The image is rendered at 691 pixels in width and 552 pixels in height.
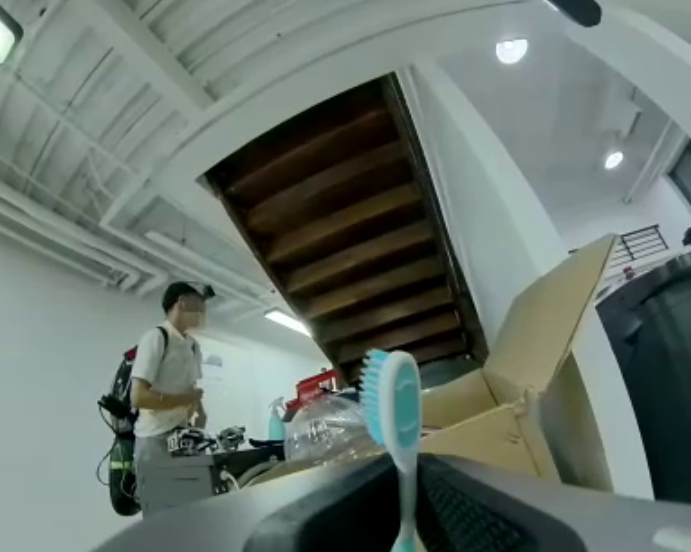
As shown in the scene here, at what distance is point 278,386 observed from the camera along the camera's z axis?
3.27 metres

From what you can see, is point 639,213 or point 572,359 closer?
point 572,359

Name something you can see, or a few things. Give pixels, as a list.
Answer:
- teal toothbrush (403, 486)

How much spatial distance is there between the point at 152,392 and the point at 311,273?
124.1 centimetres

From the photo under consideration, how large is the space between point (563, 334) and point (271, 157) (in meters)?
1.76

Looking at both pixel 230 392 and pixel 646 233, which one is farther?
pixel 646 233

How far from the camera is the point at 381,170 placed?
161.4 centimetres

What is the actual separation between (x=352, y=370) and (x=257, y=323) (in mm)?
1608

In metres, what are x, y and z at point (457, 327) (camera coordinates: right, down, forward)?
(0.912, 0.409, 2.064)

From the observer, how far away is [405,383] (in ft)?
0.26

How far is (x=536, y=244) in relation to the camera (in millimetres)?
574

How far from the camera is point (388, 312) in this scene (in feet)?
6.91

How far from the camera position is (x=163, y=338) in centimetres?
114.5

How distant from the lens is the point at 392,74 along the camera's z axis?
1348 millimetres

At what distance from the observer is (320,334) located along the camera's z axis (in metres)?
2.22

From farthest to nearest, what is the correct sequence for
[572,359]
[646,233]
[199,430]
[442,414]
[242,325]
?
1. [646,233]
2. [242,325]
3. [199,430]
4. [442,414]
5. [572,359]

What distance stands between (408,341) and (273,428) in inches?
55.80

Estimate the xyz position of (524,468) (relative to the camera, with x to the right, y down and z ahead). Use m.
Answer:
(0.212, 0.233, 0.231)
